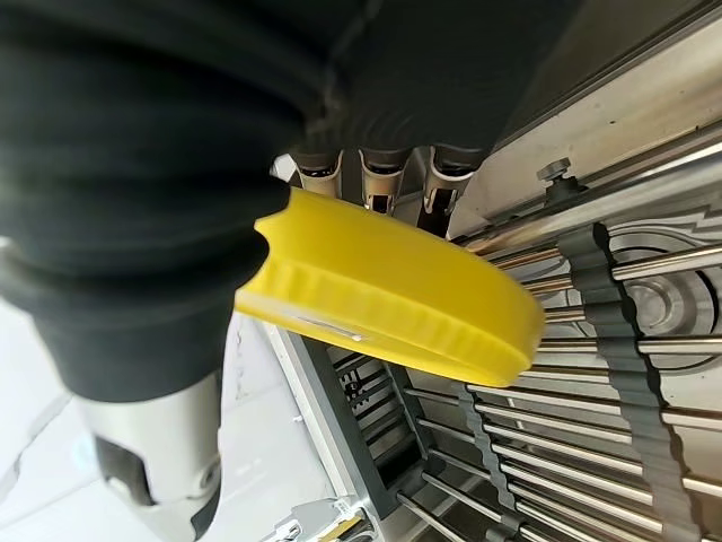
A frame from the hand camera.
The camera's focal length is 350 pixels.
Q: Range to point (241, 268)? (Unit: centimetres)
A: 6.4 centimetres
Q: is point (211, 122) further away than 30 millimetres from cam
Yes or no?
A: yes
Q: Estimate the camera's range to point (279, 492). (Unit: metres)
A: 0.433 metres
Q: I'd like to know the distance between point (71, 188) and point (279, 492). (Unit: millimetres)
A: 469 millimetres
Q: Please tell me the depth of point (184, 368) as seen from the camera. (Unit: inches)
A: 2.6 inches
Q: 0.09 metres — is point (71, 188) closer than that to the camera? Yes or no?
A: yes
